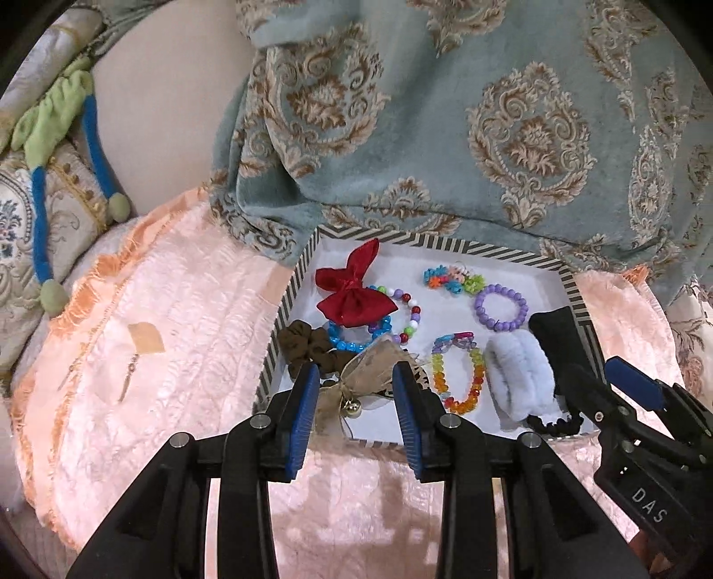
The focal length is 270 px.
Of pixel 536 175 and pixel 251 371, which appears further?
pixel 536 175

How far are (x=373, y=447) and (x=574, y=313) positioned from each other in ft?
0.914

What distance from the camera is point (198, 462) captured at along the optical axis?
2.38 inches

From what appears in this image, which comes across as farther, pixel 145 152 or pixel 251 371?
pixel 145 152

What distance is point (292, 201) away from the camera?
0.367 m

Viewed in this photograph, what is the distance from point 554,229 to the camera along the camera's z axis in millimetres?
322

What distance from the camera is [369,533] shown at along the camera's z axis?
143 millimetres

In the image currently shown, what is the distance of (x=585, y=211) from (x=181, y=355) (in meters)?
0.572

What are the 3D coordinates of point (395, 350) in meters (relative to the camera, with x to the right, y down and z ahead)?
(0.030, 0.041, 0.213)

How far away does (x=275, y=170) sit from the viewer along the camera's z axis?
33.8cm

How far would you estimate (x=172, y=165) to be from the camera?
0.416m

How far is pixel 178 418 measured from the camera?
19.0 cm

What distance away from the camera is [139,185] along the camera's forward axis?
0.448 metres

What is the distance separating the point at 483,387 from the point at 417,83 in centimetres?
35.6

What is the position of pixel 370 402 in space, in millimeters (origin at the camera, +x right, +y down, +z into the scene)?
(11, 86, 215)

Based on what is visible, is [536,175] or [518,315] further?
[536,175]

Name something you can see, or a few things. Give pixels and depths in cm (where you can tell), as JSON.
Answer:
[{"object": "purple bead bracelet", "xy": [477, 307]}, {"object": "pink cover", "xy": [178, 312], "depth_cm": 27.2}, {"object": "brown scrunchie", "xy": [308, 343], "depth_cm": 22.3}, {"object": "red bow", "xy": [352, 294], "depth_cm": 24.8}]

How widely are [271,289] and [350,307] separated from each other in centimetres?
10.5
